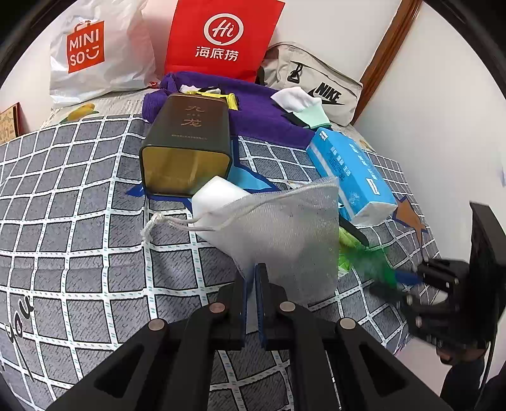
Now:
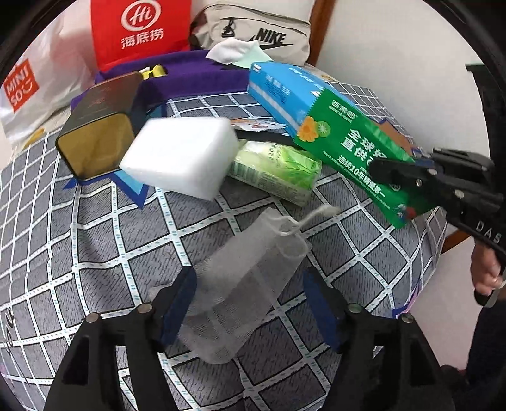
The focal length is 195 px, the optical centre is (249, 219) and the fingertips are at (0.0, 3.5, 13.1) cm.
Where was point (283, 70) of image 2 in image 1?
[344, 144]
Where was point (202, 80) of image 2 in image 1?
[273, 128]
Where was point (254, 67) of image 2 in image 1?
[321, 133]
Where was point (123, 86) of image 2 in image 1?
[220, 119]
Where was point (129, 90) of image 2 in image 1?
[225, 127]
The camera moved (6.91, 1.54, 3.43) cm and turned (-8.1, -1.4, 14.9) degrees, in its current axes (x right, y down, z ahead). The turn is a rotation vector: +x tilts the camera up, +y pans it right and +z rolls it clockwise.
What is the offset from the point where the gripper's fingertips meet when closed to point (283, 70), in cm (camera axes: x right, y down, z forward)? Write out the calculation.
Same point in image 1: (344, 144)
Lens distortion: too large to triangulate
Depth ≈ 19.9 cm
Right of the camera ≈ 4.5 cm
Down from the camera ≈ -19.9 cm
Offset = (right, down, depth) - fingertips = (4.5, -19.9, 19.9) - (0.0, 3.5, 13.1) = (4.5, -23.4, 6.8) cm
Is that point where the fingertips would close? no
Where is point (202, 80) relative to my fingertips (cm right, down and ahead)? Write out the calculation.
Same point in image 1: (273, 128)
Lens distortion: too large to triangulate
Depth ≈ 21.8 cm
Right of the camera ≈ -6.7 cm
Down from the camera ≈ -19.7 cm
Offset = (right, down, depth) - fingertips = (-6.7, -19.7, 21.8) - (0.0, 3.5, 13.1) = (-6.7, -23.2, 8.7) cm
Is that point where the fingertips would close? no
